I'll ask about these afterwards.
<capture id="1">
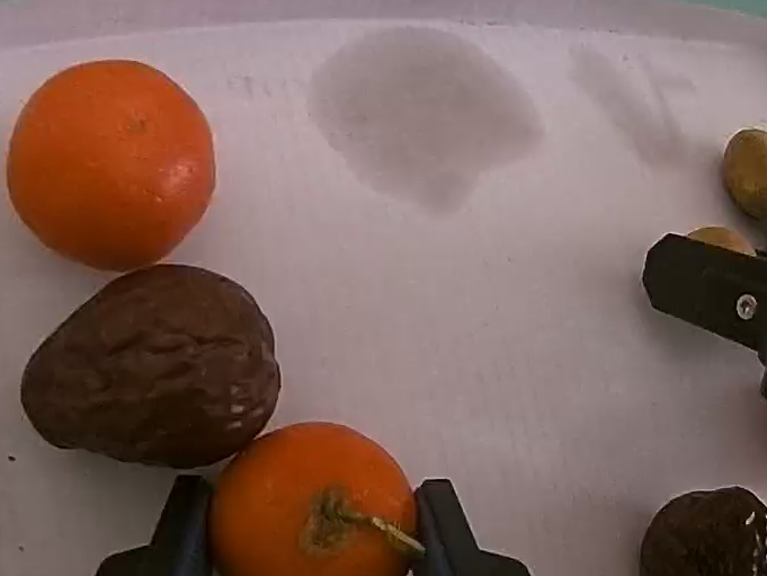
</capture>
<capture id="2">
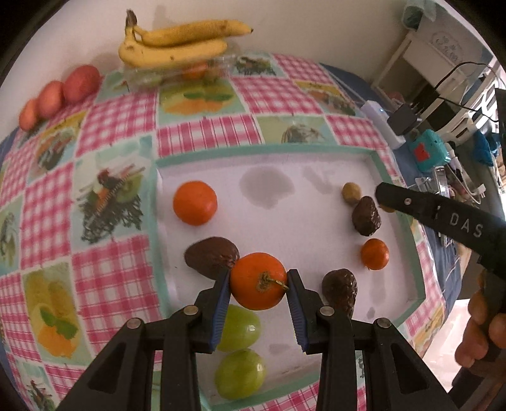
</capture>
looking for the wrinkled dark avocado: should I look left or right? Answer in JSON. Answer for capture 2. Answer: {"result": "right"}
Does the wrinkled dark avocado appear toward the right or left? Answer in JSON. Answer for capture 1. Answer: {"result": "left"}
